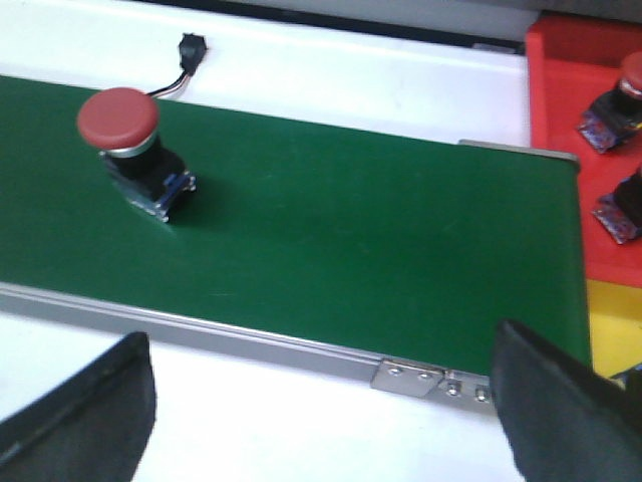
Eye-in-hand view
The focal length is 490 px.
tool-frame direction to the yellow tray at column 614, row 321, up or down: Down
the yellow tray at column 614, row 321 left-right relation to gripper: Right
